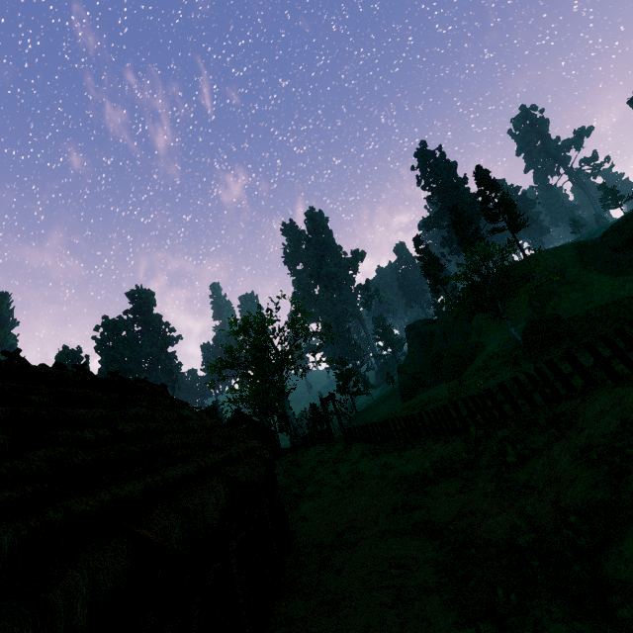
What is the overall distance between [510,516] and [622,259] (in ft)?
119

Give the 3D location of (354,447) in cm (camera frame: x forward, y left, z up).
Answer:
(2097, -252, -868)

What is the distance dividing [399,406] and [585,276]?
84.3 ft

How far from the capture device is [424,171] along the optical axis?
76.2 meters

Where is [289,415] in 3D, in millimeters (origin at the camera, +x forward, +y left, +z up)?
(32500, 2793, -10207)

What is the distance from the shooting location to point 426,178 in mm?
74375

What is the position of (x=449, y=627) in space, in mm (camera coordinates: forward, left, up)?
(5742, -2414, -5643)

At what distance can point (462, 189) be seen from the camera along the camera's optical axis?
73.7 meters

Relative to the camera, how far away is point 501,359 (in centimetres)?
3050

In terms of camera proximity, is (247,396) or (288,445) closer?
(247,396)

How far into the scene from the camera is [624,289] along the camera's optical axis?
98.4 feet

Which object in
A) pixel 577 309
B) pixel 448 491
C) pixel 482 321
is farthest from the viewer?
pixel 482 321

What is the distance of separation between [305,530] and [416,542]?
6.13 m

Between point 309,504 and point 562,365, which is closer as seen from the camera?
point 309,504

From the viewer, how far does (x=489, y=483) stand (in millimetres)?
9562

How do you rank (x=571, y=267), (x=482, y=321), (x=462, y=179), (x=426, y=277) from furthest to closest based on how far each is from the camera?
(x=462, y=179) > (x=426, y=277) > (x=482, y=321) > (x=571, y=267)

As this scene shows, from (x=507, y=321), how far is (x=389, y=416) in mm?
14546

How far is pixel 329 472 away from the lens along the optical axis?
19312mm

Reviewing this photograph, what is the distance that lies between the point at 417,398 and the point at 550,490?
35.7 metres

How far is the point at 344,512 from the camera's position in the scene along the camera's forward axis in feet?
44.7

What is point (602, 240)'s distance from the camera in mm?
35719

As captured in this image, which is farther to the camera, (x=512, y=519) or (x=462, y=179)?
(x=462, y=179)

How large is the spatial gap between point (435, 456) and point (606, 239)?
3818 centimetres
